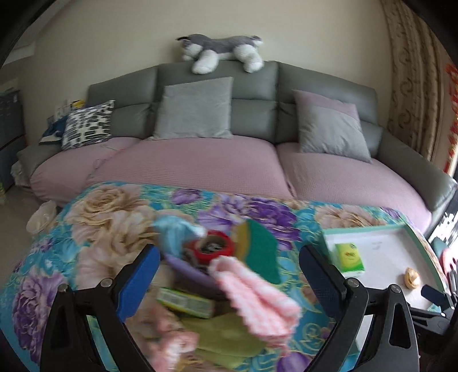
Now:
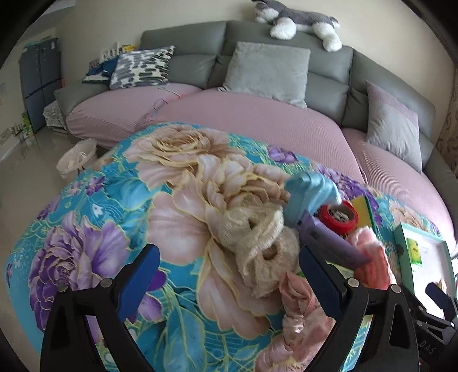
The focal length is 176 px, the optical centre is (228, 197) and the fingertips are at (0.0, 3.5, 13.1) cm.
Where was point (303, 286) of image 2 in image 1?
[157, 312]
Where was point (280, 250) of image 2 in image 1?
[152, 285]
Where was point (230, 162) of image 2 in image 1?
[135, 214]
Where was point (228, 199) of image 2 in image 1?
[129, 246]
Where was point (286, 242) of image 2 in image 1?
[158, 278]
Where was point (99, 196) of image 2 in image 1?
[49, 253]
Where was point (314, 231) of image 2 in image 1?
[171, 267]
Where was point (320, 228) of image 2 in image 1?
[174, 263]
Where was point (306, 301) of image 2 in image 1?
[158, 324]
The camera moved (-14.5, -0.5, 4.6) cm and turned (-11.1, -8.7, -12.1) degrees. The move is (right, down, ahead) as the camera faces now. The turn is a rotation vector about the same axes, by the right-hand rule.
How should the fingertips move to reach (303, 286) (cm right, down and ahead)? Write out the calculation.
In image 1: (157, 312)
Lens distortion: too large to triangulate
Depth: about 14.0 cm
Right of the camera: about 7.1 cm
Down from the camera: about 8.4 cm
Offset = (right, down, depth) - fingertips = (7.1, 8.4, 14.0) - (0.0, 3.5, 13.1) = (7.1, 4.9, 0.9) cm
Would the fingertips close on that exact spot? no
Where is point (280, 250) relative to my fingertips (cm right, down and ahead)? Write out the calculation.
In image 1: (152, 285)
Lens distortion: too large to triangulate
Depth: about 18.1 cm
Right of the camera: about 5.7 cm
Down from the camera: about 5.9 cm
Offset = (right, down, depth) - fingertips = (5.7, 5.9, 18.1) - (0.0, 3.5, 13.1) = (5.7, 2.4, 5.0) cm
Would the fingertips close on that exact spot? no
